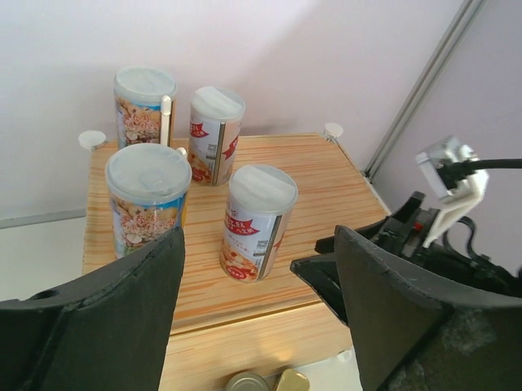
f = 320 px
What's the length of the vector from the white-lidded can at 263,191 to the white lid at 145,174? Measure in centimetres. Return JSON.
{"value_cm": 10.6}
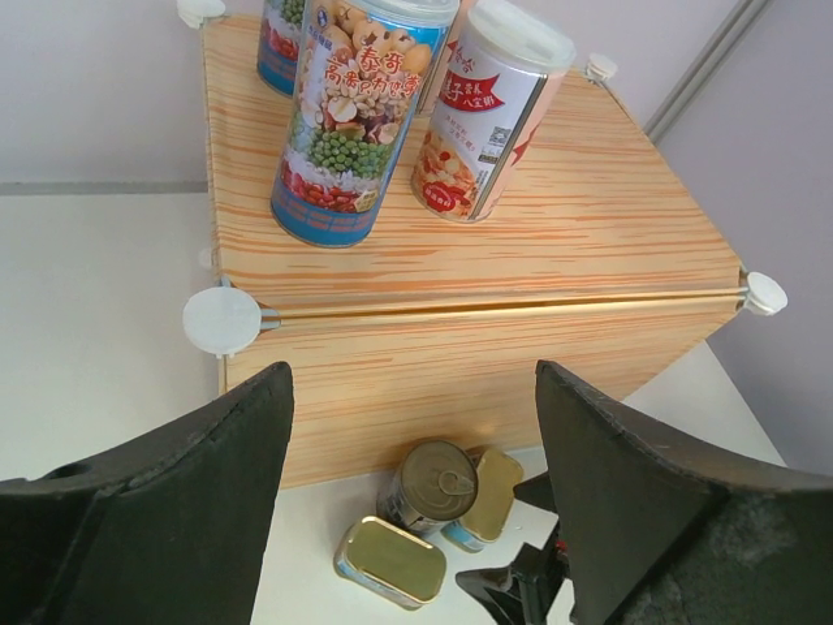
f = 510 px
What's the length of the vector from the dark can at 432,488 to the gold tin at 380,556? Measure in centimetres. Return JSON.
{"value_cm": 8.1}
